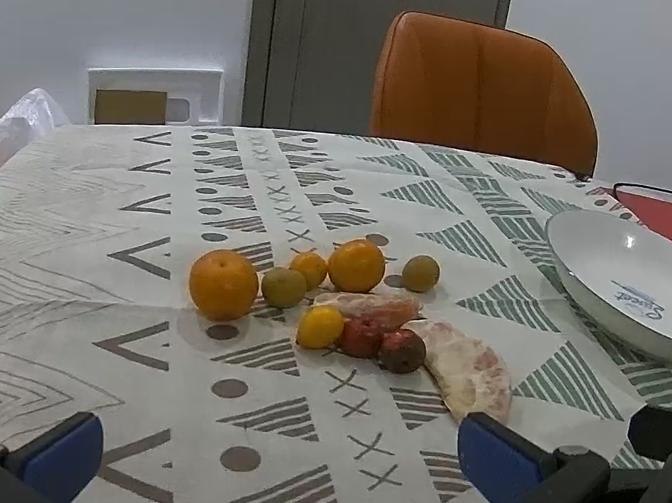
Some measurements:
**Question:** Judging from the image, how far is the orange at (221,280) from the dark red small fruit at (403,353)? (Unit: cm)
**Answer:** 10.9cm

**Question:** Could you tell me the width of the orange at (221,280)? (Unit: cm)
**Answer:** 4.0cm

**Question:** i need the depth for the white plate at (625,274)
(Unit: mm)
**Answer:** 421mm

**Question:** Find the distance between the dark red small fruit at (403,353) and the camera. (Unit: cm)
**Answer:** 29.2cm

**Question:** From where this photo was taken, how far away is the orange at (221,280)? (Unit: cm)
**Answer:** 30.5cm

